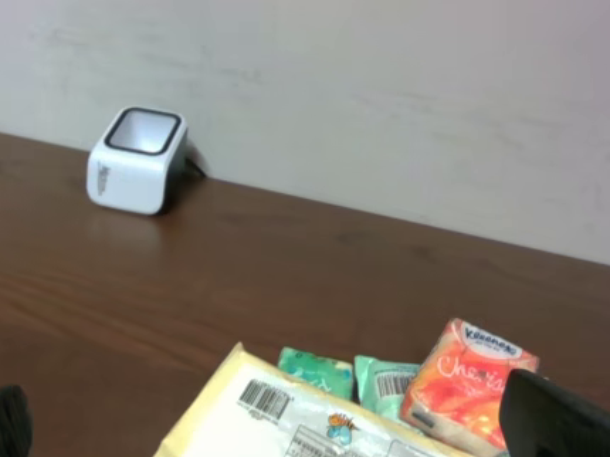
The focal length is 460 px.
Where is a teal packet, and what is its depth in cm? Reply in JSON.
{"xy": [322, 371], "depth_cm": 30.0}
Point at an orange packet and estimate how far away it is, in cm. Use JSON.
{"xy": [451, 402], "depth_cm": 24.2}
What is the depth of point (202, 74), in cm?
57.2
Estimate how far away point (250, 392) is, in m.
0.257
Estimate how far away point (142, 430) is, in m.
0.280
